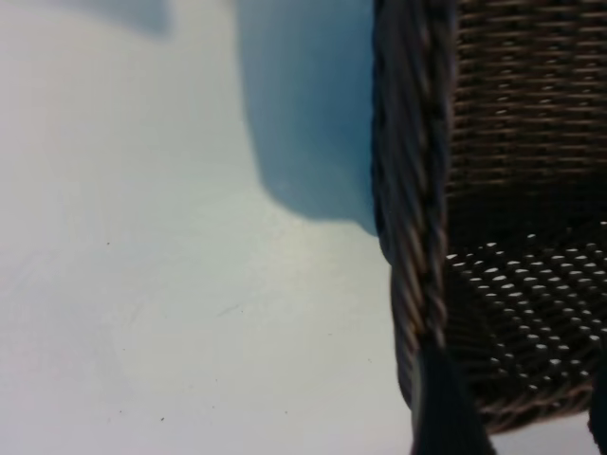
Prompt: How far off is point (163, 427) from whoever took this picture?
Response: Its depth is about 22.5 cm.

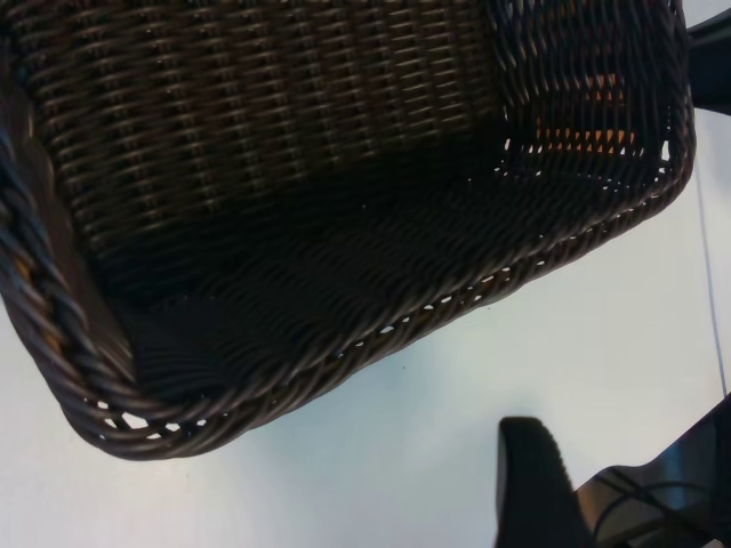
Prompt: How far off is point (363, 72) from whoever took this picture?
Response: Its depth is about 22.1 cm.

